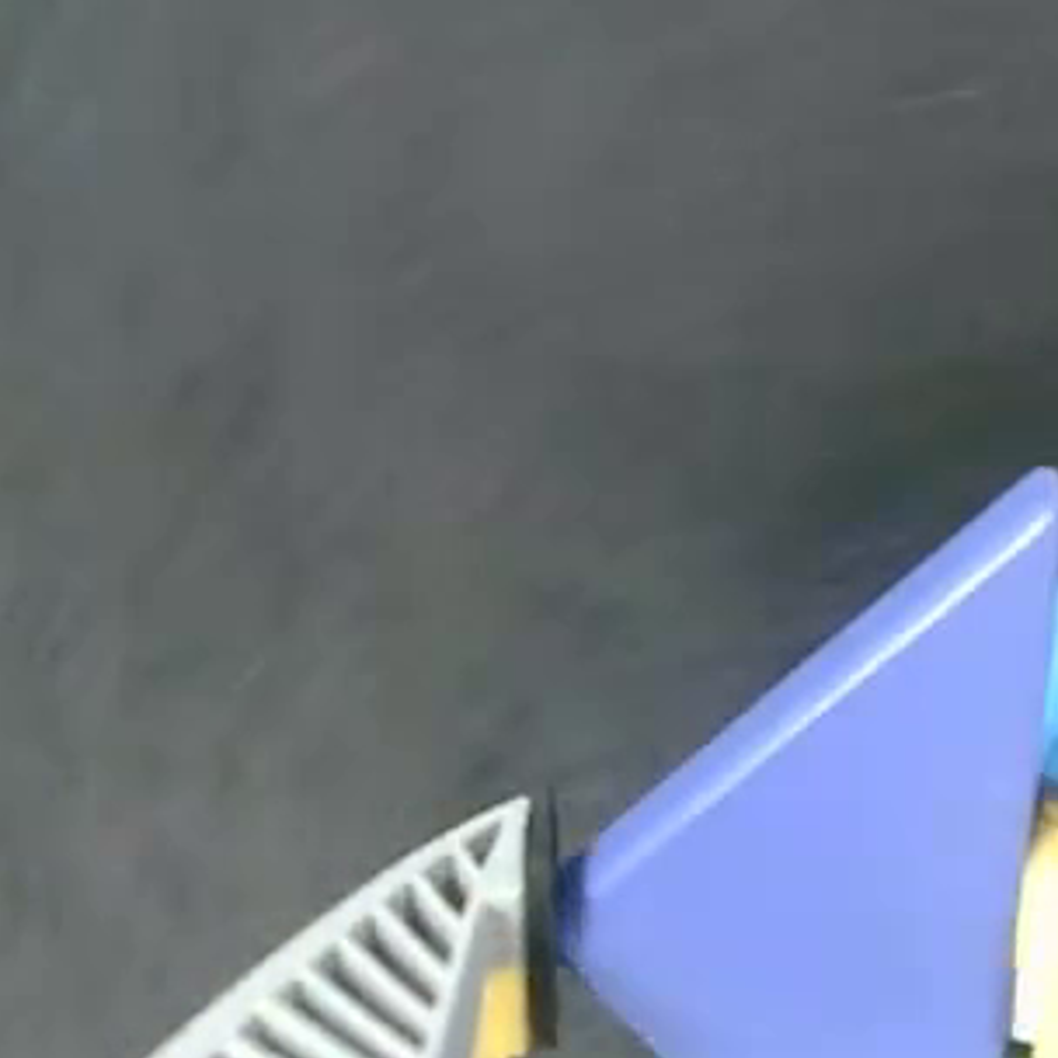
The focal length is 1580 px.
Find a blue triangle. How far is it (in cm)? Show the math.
Position in the image: (791, 920)
Endpoints: (592, 852), (1013, 903)
Apparent span = √((1013 − 592)² + (903 − 852)²) = 424 px
Physical span ≈ 3.1 cm
Distance from the camera = focal length × physical span / apparent span = 1580 × 3.1 / 424 = 11.6 cm
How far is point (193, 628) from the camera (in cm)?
16.7
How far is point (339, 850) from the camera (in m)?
0.169
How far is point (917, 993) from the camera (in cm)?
11.8
